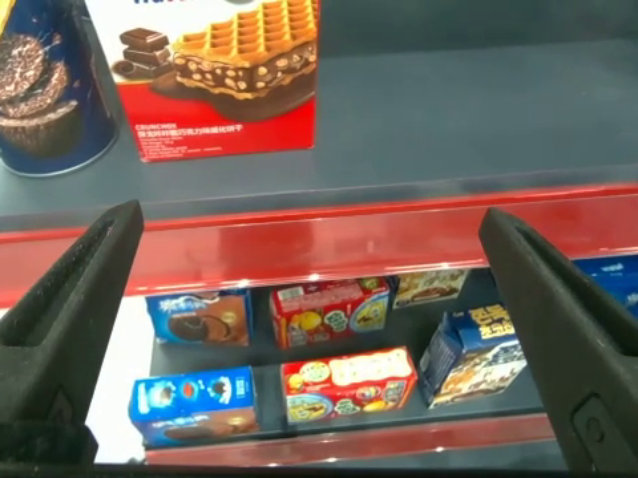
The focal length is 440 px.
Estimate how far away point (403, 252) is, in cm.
22.1
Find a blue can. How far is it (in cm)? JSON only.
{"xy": [5, 47], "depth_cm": 17.9}
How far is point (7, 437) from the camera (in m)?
0.064
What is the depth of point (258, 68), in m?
0.194
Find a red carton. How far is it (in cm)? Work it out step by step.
Pixel: (346, 385)
Endpoints: (285, 394), (416, 375)
Span in the image = sqrt((416 - 285)^2 + (394 - 375)^2) = 132 px
True span ≈ 13.9 cm
Distance from the camera = focal length * true span / span in the image = 440 * 13.9 / 132 = 46.3 cm
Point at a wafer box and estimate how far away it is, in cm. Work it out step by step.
Pixel: (213, 59)
Endpoints: (114, 80), (315, 80)
Span in the image = 315 - 114 = 201 px
True span ≈ 9.1 cm
Distance from the camera = focal length * true span / span in the image = 440 * 9.1 / 201 = 19.9 cm
